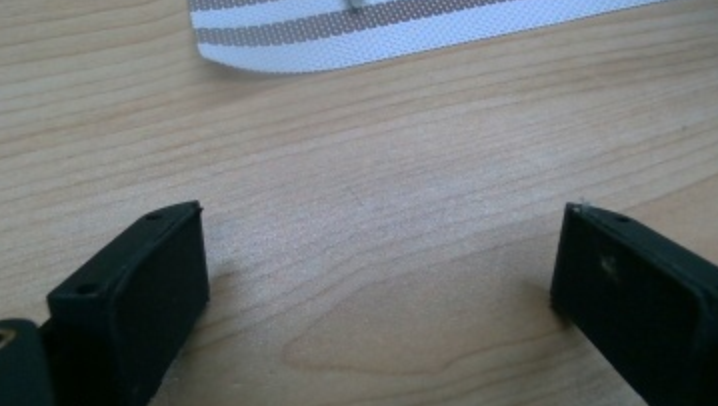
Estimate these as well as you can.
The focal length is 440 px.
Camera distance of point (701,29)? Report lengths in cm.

about 15.1 cm

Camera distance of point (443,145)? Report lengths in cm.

about 12.3 cm

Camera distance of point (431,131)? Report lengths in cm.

about 12.6 cm

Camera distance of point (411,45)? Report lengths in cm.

about 14.1 cm

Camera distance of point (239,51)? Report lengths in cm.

about 13.1 cm

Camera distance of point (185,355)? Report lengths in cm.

about 9.4 cm

